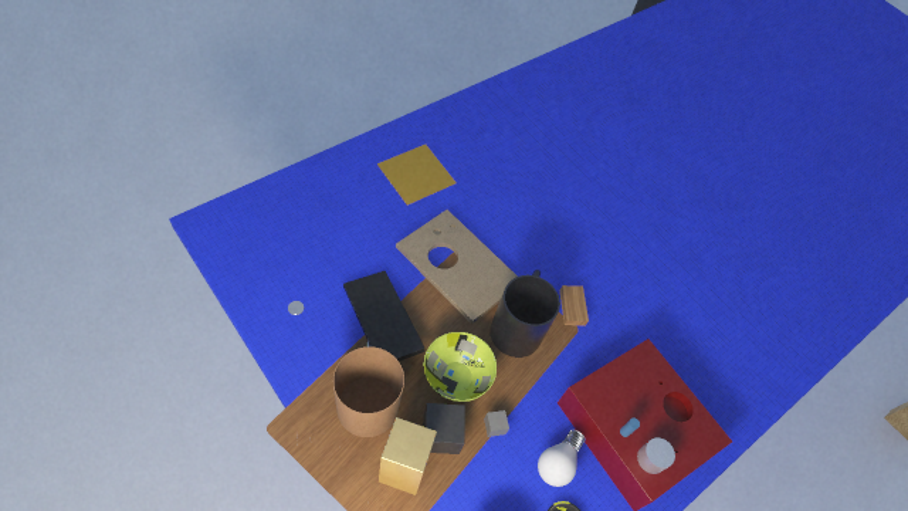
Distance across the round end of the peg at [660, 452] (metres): 0.04 m
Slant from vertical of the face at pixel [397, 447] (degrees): 90°
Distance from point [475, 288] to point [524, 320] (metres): 0.09 m
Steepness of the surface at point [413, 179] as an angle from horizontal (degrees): 0°
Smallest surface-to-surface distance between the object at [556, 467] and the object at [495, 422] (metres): 0.06 m
